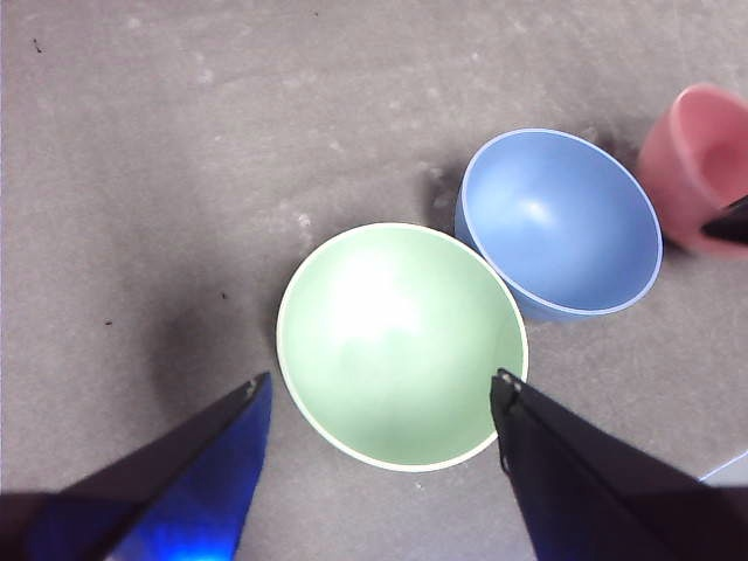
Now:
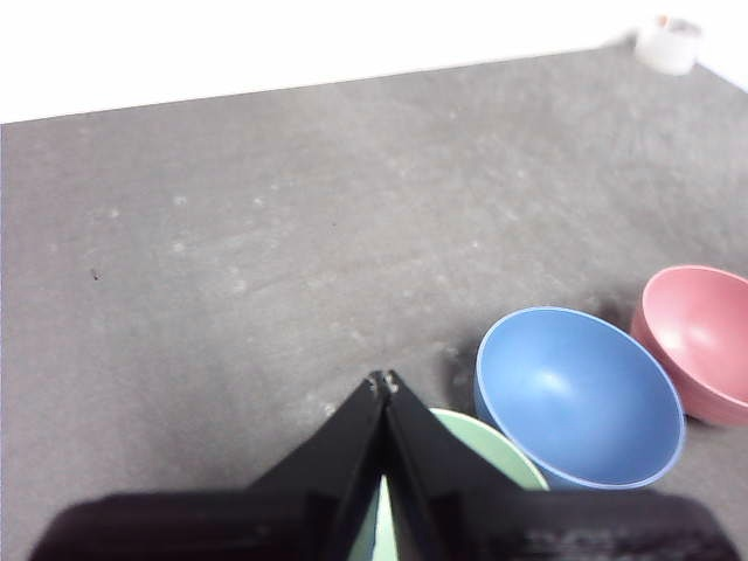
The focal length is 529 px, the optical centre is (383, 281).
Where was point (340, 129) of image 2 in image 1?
out of view
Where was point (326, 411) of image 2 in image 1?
[300, 221]
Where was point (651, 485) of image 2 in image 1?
[617, 313]
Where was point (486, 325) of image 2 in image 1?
[475, 147]
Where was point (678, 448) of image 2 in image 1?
[651, 280]
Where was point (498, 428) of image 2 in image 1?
[477, 250]
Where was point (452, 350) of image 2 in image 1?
[437, 170]
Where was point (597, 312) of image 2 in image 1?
[593, 142]
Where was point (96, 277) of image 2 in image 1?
[39, 49]
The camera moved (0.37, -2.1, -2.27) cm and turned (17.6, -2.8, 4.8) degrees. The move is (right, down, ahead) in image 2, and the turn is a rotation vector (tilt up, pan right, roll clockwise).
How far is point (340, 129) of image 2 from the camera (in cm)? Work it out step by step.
Same point in image 1: out of view, so can't triangulate
Estimated depth ≈ 73.5 cm
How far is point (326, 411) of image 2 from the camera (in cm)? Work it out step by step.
Same point in image 1: (300, 221)
Lens distortion: small
Corrected for the turn = (300, 221) rotated by (-17.6, 2.8, -4.8) degrees = (328, 391)
Shift in y = 391 − 411 = -20 px
Pixels from centre = 391 − 281 = 110 px
Depth = (focal length × move down − pixels from centre × move ahead) ÷ shift = (529 × (-2.1) − 110 × (-2.27)) ÷ (-20) = (-1110.9 − (-249.7)) ÷ (-20) = -861.2 ÷ (-20) = 43.1 cm
